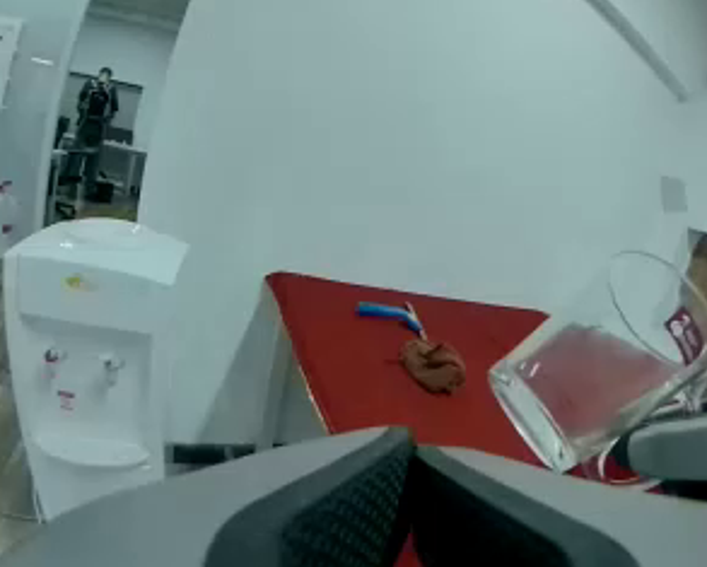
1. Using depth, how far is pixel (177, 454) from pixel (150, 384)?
72.1 cm
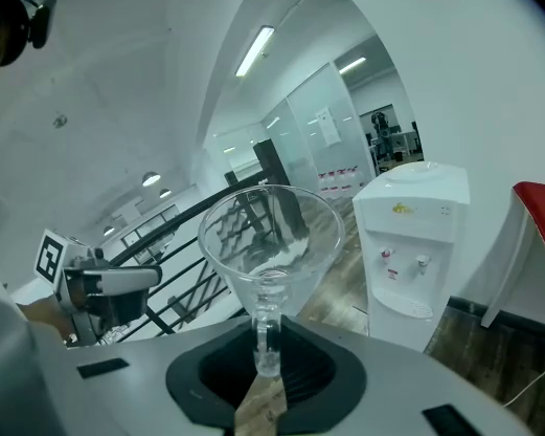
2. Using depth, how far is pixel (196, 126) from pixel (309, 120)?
222.4 cm
